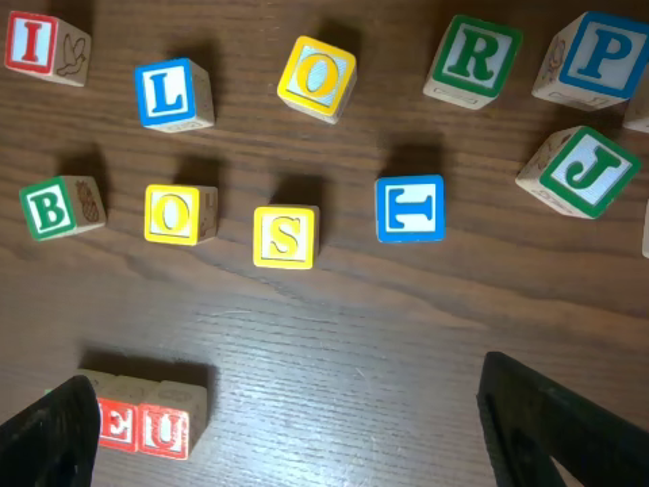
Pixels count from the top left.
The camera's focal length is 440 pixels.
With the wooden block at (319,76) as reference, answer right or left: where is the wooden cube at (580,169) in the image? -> right
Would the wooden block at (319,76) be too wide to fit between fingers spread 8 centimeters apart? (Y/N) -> N
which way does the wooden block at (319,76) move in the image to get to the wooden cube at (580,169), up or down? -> down
